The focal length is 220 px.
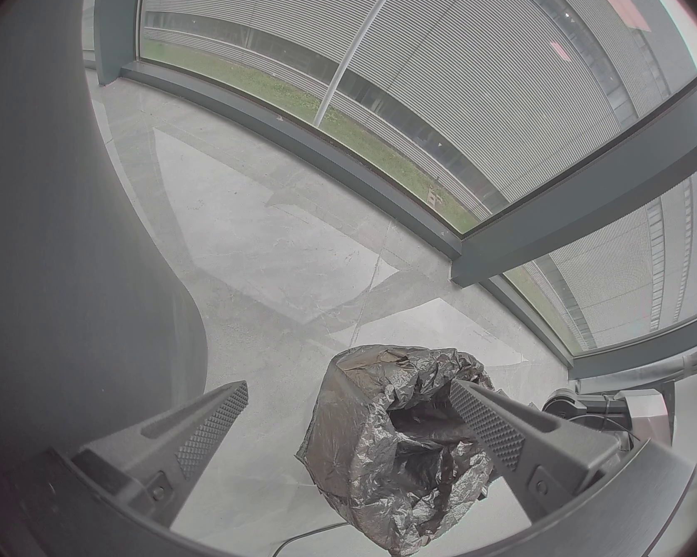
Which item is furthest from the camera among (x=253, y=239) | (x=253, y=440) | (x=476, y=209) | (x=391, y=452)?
(x=476, y=209)

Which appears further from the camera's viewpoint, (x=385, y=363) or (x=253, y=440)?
(x=253, y=440)

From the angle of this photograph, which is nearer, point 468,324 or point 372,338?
point 372,338

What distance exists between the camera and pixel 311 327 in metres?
0.417

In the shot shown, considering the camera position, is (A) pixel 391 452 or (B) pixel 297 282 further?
(B) pixel 297 282

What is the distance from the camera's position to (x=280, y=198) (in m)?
0.475

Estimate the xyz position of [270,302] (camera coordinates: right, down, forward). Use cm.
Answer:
(-14.9, 4.5, 39.5)

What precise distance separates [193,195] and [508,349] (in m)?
1.149

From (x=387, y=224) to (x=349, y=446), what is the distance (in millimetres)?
563

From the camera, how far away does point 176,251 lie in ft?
1.096

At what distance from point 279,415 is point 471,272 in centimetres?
62.2

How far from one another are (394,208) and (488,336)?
1.865 ft

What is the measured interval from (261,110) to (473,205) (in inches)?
27.18

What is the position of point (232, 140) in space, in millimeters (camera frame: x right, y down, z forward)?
(-304, -362, 462)

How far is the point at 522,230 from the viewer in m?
0.459

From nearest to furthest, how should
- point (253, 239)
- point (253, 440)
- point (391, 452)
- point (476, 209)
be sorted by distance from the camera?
point (391, 452)
point (253, 440)
point (253, 239)
point (476, 209)

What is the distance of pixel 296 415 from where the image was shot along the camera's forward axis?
0.348m

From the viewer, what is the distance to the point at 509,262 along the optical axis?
0.493 metres

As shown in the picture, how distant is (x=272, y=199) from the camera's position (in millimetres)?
464

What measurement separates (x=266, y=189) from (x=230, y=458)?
54.7 centimetres

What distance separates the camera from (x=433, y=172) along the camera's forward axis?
1.849ft

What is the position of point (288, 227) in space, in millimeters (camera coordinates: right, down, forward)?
(-133, -114, 461)

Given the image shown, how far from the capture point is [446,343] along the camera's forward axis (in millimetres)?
572
